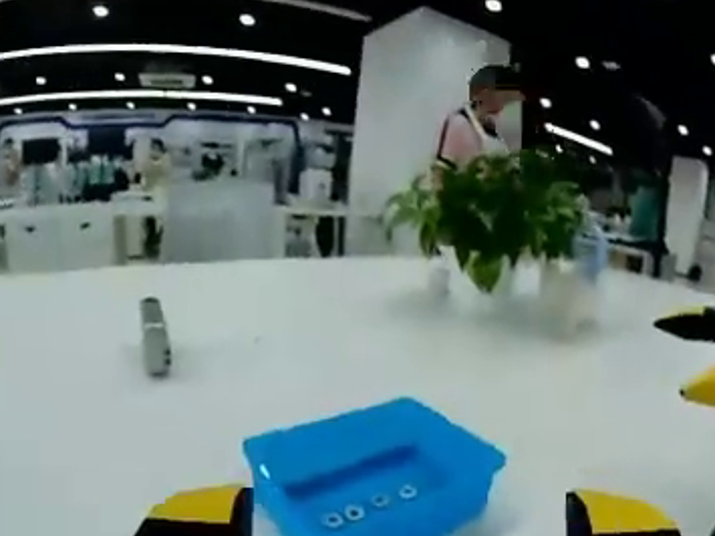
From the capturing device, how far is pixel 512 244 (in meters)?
0.740

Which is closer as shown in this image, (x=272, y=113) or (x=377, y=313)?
(x=377, y=313)

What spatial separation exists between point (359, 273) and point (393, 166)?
2359 mm

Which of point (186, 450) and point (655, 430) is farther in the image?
point (655, 430)

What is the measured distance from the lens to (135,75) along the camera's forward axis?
4.433 metres

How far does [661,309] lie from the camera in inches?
37.49

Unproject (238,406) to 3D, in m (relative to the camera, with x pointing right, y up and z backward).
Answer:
(-0.133, -0.148, -0.435)

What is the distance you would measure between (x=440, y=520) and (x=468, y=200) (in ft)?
1.963

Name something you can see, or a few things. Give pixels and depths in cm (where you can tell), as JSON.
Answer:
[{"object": "white table", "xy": [11, 450]}, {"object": "blue container", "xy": [442, 458], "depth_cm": 33.9}]

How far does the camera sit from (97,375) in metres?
0.454

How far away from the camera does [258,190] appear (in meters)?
1.806

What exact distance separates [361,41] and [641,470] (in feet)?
15.909

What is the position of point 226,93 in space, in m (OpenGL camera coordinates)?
(-1.698, 2.184, -4.878)

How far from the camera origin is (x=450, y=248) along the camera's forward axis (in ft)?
2.620

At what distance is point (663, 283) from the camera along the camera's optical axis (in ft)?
4.487

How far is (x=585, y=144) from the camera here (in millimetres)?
4489

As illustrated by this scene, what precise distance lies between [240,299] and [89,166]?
16.075ft

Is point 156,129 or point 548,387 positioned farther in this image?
point 156,129
